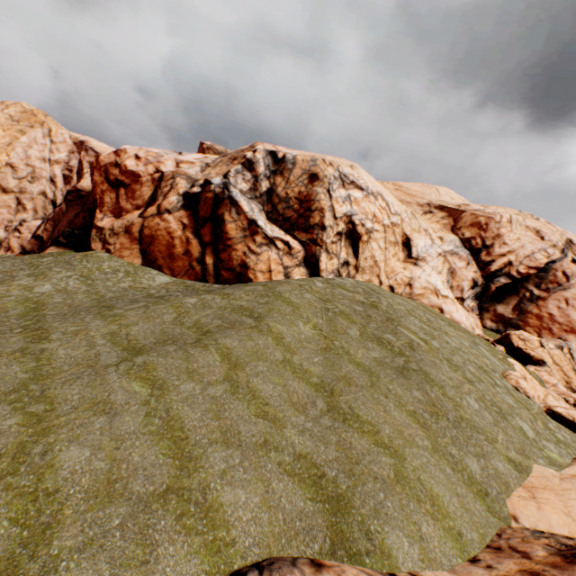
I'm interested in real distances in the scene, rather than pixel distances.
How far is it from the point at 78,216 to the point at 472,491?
4056 centimetres

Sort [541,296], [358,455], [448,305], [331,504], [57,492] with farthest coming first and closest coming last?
1. [541,296]
2. [448,305]
3. [358,455]
4. [331,504]
5. [57,492]

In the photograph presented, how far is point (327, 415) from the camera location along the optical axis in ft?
35.9

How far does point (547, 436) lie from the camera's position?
15.1m

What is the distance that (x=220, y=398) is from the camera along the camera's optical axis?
34.5 ft

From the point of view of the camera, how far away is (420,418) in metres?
12.5

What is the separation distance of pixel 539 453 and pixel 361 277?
57.4 ft

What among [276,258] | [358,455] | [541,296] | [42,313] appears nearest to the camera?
[358,455]

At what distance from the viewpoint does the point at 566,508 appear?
401 inches

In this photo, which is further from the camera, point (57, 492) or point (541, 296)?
point (541, 296)

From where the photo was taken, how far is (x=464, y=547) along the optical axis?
319 inches

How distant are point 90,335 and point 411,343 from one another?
17.4m

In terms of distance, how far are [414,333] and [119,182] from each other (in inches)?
1191

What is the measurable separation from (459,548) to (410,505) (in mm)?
1562

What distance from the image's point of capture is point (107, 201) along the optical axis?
29.4 meters

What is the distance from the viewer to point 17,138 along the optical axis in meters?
51.5

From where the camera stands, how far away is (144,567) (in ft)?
18.4

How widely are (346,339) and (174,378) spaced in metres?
9.56

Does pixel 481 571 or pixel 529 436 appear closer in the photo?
pixel 481 571

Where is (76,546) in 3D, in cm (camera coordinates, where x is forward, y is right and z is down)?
(575, -422, 517)

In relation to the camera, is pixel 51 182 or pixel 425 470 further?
pixel 51 182

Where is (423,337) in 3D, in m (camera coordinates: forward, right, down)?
(18.84, 8.86, 3.21)

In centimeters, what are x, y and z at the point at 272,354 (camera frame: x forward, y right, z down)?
(1369, -75, 314)
